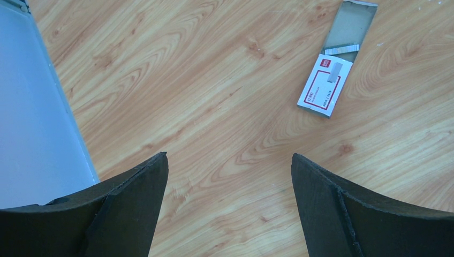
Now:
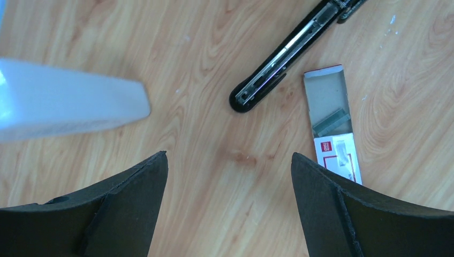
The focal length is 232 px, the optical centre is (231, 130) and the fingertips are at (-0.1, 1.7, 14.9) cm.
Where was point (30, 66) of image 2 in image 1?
out of view
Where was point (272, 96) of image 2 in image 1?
[308, 9]
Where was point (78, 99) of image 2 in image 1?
out of view
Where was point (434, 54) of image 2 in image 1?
out of view
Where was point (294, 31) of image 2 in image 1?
out of view
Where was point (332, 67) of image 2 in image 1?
[370, 3]
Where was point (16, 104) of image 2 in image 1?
out of view
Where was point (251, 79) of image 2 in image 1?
out of view
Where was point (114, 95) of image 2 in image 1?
out of view
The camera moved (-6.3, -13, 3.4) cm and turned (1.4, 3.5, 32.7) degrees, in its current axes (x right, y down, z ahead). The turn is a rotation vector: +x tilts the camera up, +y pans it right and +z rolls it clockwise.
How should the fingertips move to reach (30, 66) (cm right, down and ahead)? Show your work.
Same point in image 1: out of view, so can't triangulate
Estimated depth ~ 16.4 cm
Right of the camera ~ -14.4 cm
Down from the camera ~ -4.6 cm
From the fingertips = (right, down, depth) - fingertips = (-14.4, -4.6, 16.4) - (-0.1, 1.7, 14.9) = (-14.3, -6.3, 1.5) cm
Would the fingertips close on that exact spot? no
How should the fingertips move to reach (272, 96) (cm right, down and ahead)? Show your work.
Same point in image 1: (308, 9)
Lens distortion: small
With the camera's turn undone = (308, 9) rotated by (-1.4, -3.5, -32.7) degrees = (219, -1)
Disparity in y = -1 - 96 = -97 px
Pixels from centre = -1 - 130 = -131 px
Depth = (focal length * move down - pixels from centre * move ahead) / disparity = (232 * (-13) - (-131) * 3.4) / (-97) = (-3016 - (-445.4)) / (-97) = -2570.6 / (-97) = 26.5 cm
Right of the camera = (x - centre x) * depth / focal length = (272 - 231) * 26.5 / 232 = 4.7 cm
Down from the camera = (y - centre y) * depth / focal length = (96 - 130) * 26.5 / 232 = -3.9 cm
From the fingertips = (right, down, depth) - fingertips = (4.7, -3.9, 26.5) - (-0.1, 1.7, 14.9) = (4.8, -5.6, 11.6) cm
Would the fingertips close on that exact spot? no
